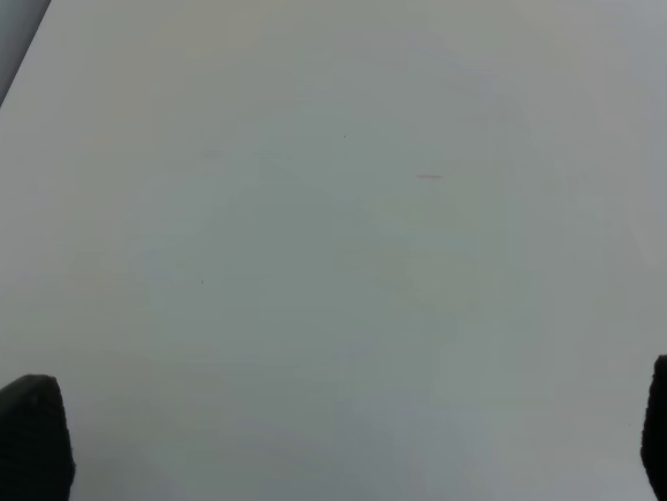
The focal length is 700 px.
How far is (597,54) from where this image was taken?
1.678 feet

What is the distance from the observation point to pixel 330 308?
0.400 meters

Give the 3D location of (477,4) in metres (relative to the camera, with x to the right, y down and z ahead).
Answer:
(0.108, -0.186, 0.533)

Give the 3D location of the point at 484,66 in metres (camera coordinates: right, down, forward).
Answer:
(0.107, -0.131, 0.503)

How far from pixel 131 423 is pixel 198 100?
221 millimetres

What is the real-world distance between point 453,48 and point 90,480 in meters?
0.368

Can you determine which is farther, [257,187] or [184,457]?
[257,187]

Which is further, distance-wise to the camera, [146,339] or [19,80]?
[19,80]

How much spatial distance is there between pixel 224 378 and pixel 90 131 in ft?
0.637

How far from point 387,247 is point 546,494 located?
0.527ft

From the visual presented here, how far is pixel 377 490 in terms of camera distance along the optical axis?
347mm

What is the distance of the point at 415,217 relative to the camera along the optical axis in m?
0.435

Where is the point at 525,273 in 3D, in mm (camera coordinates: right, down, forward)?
(113, 14, 414)

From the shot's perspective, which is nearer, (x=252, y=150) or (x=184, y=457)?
(x=184, y=457)

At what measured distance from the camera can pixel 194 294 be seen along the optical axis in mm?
403

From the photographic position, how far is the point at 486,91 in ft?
1.608

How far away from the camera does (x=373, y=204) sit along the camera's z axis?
0.439 meters

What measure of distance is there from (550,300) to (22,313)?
0.297 meters

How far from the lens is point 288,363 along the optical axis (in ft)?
1.252

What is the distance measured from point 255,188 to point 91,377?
0.148m

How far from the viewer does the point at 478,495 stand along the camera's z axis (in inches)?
13.62
